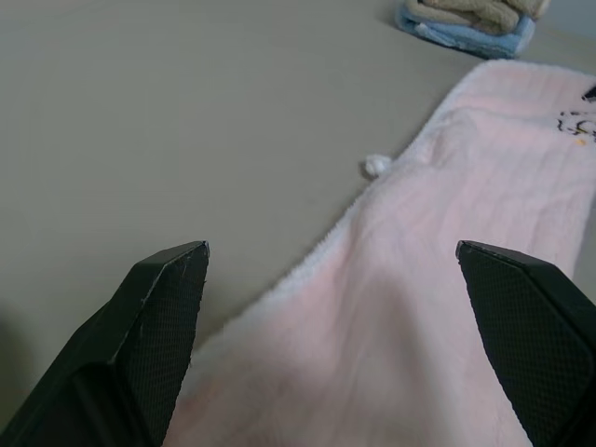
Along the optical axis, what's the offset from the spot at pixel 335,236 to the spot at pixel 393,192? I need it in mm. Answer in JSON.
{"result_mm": 28}
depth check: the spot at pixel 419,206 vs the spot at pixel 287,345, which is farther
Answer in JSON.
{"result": "spot at pixel 419,206"}
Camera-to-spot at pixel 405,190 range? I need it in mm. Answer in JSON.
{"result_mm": 217}
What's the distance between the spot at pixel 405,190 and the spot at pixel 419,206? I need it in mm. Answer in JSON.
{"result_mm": 15}
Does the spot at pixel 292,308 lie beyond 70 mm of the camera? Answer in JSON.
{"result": true}
